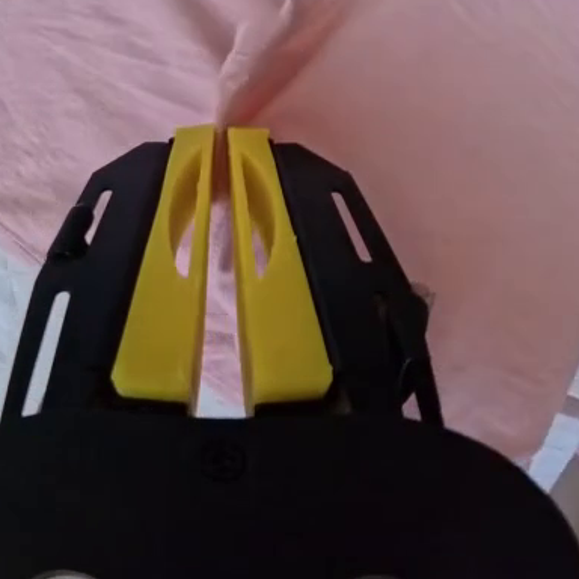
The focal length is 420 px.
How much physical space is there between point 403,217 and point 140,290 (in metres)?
0.16

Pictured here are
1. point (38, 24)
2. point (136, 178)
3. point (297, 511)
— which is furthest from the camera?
point (38, 24)

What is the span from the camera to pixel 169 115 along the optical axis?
19.8 cm

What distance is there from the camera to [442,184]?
0.21m

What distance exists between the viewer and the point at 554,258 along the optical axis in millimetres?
220

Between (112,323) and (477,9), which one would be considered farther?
(477,9)

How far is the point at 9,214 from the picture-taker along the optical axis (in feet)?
0.67

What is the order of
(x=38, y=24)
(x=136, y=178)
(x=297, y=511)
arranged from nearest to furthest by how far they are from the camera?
(x=297, y=511)
(x=136, y=178)
(x=38, y=24)

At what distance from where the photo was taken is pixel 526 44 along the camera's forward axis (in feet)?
0.66

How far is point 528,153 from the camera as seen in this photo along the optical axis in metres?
0.21

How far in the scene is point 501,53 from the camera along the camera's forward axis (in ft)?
0.66

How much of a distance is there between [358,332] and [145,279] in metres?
0.04

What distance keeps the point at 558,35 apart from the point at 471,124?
0.09 meters

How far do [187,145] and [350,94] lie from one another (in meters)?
0.13

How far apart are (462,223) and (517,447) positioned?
0.14 metres

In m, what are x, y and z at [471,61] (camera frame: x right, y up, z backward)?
(0.106, 0.115, -0.201)

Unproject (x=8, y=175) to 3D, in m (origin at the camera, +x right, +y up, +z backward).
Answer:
(-0.159, 0.055, -0.199)

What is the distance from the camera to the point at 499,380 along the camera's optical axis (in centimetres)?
22.7

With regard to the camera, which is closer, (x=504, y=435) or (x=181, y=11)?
(x=181, y=11)

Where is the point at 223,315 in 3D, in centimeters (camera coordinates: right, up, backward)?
(-3.2, -1.4, -21.3)

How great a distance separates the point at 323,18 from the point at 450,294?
0.16 meters

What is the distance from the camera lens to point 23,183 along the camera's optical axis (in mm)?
200

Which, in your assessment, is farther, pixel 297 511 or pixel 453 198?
pixel 453 198
